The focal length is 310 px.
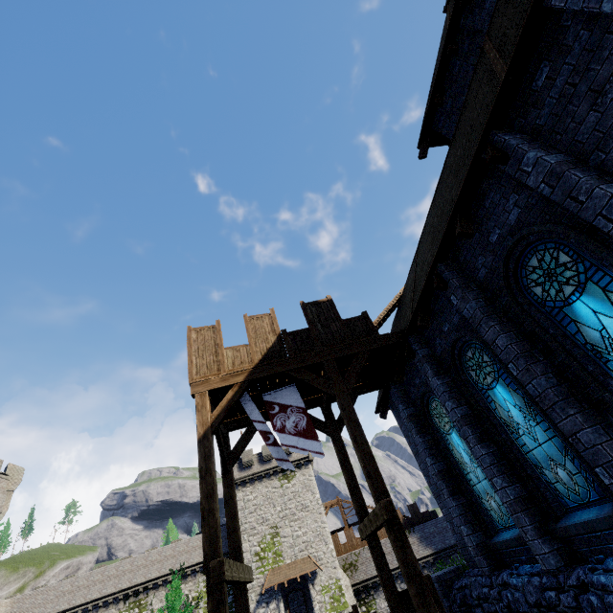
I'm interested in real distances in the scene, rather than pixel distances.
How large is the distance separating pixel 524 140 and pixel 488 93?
1394mm

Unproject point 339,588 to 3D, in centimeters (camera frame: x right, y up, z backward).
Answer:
(334, -2854, -3102)

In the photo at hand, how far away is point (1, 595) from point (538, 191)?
314 feet

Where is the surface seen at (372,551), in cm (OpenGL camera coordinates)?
(184, -685, -858)

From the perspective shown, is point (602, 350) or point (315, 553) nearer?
point (602, 350)

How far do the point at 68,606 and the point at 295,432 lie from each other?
4394 centimetres

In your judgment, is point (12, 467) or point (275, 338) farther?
point (12, 467)

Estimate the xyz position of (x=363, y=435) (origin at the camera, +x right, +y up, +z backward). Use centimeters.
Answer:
(146, -331, -788)

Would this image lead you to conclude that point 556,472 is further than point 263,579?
No

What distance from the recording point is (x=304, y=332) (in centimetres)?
1013

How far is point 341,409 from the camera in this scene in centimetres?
835

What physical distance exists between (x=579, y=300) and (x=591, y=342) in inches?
27.6

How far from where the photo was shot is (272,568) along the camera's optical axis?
32.1 m

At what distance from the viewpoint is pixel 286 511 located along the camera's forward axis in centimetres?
3541

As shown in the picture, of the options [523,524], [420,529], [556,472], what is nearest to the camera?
[556,472]

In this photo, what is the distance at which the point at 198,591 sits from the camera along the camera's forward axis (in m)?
33.1

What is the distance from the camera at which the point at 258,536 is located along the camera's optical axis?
33.8 metres

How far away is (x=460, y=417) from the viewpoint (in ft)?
26.4

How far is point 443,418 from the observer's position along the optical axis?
9672mm

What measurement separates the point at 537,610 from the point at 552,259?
7.35 meters

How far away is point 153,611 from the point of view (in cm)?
3178

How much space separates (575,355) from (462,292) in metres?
2.33

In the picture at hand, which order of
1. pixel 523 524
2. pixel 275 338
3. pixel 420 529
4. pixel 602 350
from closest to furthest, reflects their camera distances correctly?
pixel 602 350 → pixel 523 524 → pixel 275 338 → pixel 420 529
